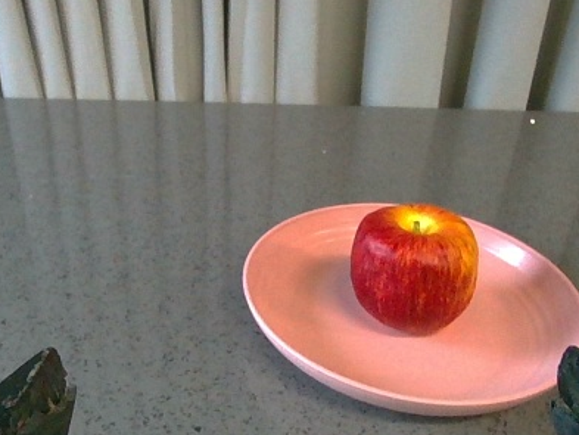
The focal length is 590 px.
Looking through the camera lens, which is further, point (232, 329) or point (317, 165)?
point (317, 165)

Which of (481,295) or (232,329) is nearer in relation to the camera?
(232,329)

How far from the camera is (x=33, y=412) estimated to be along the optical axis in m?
0.080

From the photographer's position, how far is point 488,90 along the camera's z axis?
0.737m

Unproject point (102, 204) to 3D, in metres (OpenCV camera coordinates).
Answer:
(-0.154, -0.011, 0.476)

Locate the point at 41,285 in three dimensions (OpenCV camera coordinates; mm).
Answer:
(-161, 44, 370)

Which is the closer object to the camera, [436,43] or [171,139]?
[171,139]

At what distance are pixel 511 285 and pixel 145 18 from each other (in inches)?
20.20

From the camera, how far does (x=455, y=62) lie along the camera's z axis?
0.742 m

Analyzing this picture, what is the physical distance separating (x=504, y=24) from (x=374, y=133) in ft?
0.662

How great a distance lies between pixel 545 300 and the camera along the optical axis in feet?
1.166

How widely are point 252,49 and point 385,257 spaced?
1.483ft

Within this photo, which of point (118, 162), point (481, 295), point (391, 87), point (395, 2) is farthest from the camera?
point (391, 87)

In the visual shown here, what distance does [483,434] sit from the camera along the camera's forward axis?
28.4 centimetres

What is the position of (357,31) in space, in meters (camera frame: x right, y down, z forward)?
(0.081, -0.225, 0.726)

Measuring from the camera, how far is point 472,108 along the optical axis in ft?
2.494

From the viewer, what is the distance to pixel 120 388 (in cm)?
29.5

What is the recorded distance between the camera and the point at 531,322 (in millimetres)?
347

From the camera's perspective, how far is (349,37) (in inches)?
28.56

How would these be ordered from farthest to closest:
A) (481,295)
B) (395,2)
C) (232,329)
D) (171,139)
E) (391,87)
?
(391,87)
(395,2)
(171,139)
(481,295)
(232,329)

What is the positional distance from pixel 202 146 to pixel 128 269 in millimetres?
234

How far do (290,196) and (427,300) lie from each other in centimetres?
21.6

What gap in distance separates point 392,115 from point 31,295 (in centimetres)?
48.5
